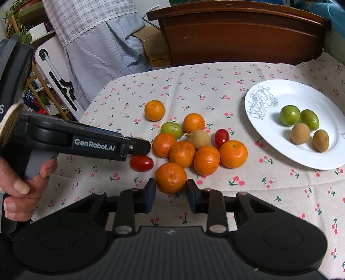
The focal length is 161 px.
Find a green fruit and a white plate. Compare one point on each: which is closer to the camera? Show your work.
Green fruit: pixel (172, 130), depth ≈ 21.5 cm
White plate: pixel (280, 151), depth ≈ 15.6 cm
Compare the depths: 15.6 < 21.5
Answer: white plate
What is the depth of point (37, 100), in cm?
78.6
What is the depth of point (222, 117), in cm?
23.4
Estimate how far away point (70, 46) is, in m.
0.477
